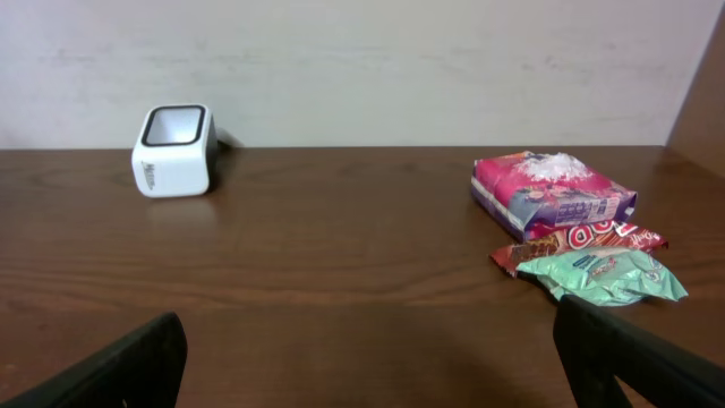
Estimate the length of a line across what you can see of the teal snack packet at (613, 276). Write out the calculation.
Real size ≈ 10.9 cm
Opposite edges: (537, 276), (674, 276)
Apparent size = 674 − 537 = 137 px
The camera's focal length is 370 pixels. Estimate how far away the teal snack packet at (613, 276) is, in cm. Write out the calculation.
Depth = focal length × real size ÷ apparent size = 370 × 10.9 ÷ 137 = 29.4 cm
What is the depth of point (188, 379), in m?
0.262
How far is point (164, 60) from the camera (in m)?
0.535
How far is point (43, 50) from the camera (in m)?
0.526
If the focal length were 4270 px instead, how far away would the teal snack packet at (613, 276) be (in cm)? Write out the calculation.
Depth = focal length × real size ÷ apparent size = 4270 × 10.9 ÷ 137 = 339.7 cm
